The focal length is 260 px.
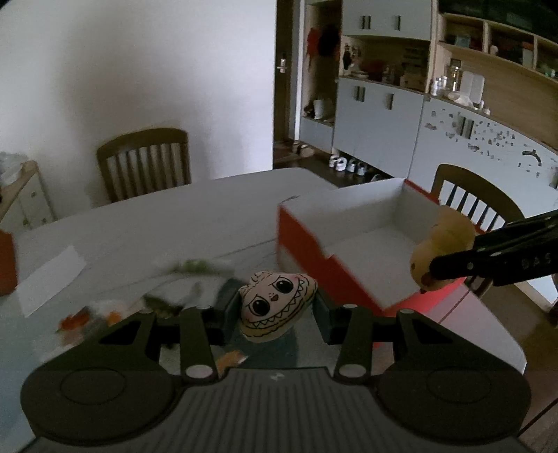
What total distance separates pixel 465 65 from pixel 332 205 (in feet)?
6.839

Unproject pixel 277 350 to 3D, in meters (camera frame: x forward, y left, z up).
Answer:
(0.289, -0.002, -0.140)

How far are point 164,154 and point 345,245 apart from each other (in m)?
1.014

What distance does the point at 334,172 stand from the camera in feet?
8.306

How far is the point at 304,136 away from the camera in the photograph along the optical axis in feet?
9.740

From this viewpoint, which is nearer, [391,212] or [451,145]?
[391,212]

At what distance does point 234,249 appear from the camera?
1.428ft

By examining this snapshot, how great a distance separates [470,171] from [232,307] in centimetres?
101.1

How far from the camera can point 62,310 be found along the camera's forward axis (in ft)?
0.969

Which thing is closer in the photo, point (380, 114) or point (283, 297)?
point (283, 297)

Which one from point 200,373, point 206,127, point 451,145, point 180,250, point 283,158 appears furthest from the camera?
point 283,158

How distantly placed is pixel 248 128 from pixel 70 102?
3.004 feet

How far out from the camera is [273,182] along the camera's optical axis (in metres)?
0.642

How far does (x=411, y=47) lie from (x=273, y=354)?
2.512 meters

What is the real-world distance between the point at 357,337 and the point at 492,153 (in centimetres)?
187.9

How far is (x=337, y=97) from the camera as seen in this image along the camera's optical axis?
2313 millimetres

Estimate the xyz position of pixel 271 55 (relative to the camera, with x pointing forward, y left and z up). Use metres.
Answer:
(1.113, 0.026, 0.903)

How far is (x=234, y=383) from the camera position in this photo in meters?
0.056

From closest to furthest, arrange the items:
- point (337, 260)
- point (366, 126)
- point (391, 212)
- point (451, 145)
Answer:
point (337, 260), point (391, 212), point (451, 145), point (366, 126)

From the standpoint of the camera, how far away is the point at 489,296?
4.071ft

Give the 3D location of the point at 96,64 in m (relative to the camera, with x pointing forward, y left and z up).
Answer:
(0.736, 0.762, 0.714)

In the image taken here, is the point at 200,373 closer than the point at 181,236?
Yes

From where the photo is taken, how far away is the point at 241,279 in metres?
0.382
